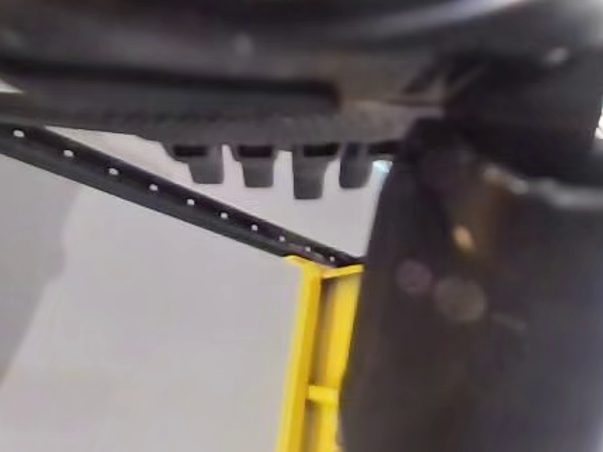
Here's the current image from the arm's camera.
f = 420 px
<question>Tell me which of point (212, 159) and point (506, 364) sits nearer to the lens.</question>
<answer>point (506, 364)</answer>
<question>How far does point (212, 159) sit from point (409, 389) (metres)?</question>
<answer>0.065 m</answer>
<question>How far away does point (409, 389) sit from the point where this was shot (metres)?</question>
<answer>0.057 m</answer>
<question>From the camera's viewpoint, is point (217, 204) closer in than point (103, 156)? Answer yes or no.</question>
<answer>no</answer>
